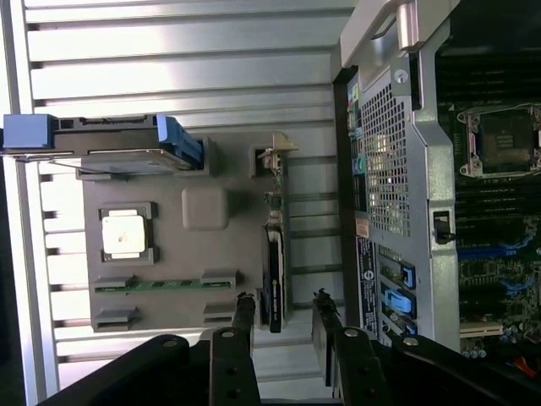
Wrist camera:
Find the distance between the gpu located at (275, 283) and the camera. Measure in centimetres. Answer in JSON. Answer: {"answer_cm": 28}
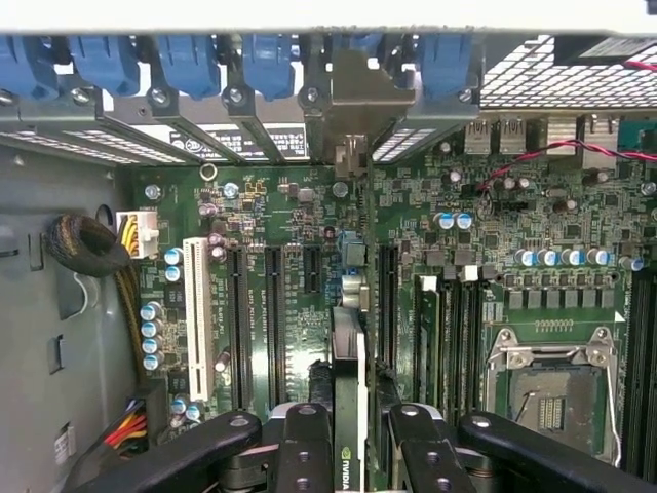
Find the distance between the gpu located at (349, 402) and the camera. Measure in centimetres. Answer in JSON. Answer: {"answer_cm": 13}
